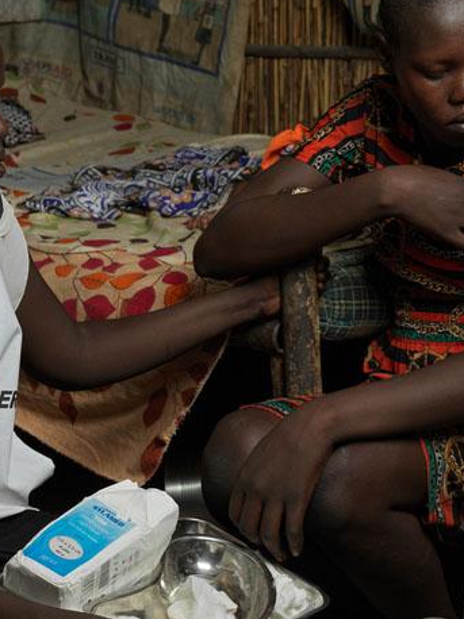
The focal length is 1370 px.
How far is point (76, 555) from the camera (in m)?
1.797
